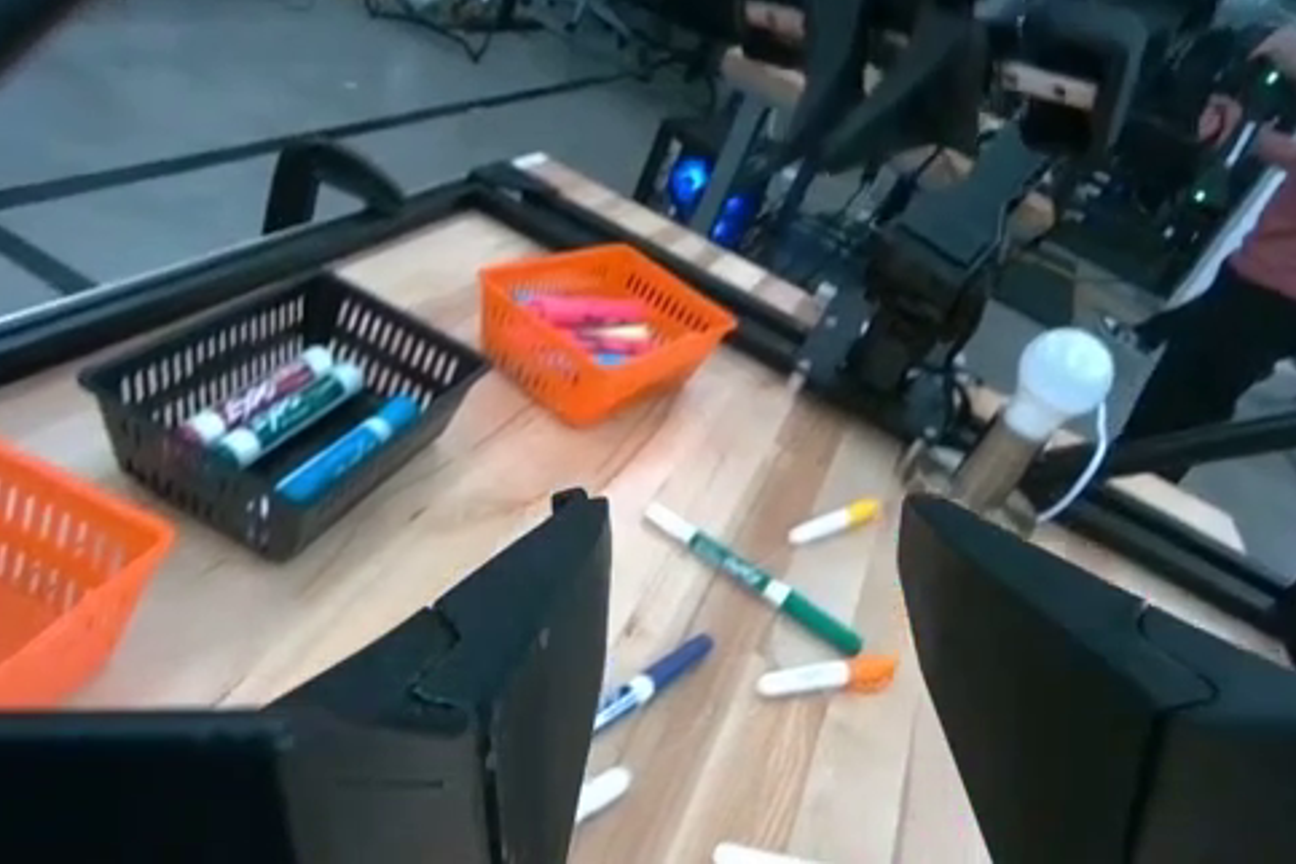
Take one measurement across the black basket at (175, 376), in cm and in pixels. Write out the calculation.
True size ≈ 15.9 cm
Opposite edges: (142, 484), (458, 341)
Apparent size = √((458 − 142)² + (484 − 341)²) = 347 px
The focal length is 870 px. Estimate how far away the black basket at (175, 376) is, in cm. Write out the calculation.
Depth = focal length × true size / apparent size = 870 × 15.9 / 347 = 39.9 cm
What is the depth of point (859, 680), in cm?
43.6
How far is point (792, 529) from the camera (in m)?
0.532
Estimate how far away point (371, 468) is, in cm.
38.5
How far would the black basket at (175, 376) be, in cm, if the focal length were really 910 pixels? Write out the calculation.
Depth = focal length × true size / apparent size = 910 × 15.9 / 347 = 41.7 cm
